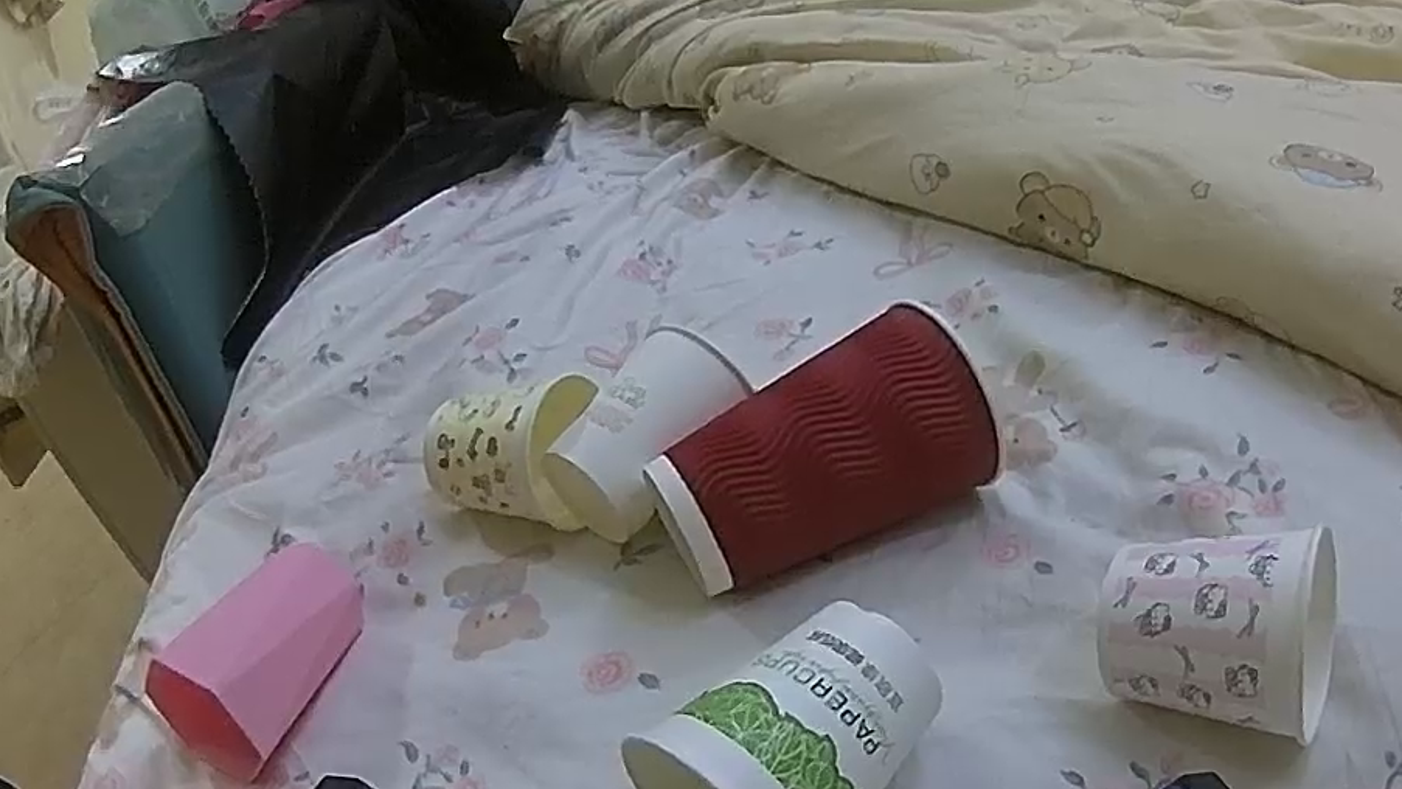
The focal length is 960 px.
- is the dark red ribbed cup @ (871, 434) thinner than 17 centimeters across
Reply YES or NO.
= YES
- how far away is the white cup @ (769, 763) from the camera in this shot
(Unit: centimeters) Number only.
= 25.3
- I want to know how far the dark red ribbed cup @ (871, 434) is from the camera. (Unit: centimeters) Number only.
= 36.0
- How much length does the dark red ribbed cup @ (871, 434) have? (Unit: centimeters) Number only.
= 13.1
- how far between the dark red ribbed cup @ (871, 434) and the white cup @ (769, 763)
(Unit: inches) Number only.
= 5.9
